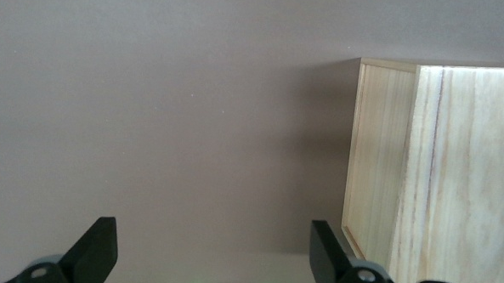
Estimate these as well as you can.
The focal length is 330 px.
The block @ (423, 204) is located 38.2 centimetres from the end effector's fingertips.
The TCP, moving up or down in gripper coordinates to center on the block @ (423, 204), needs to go 8.1 centimetres down.
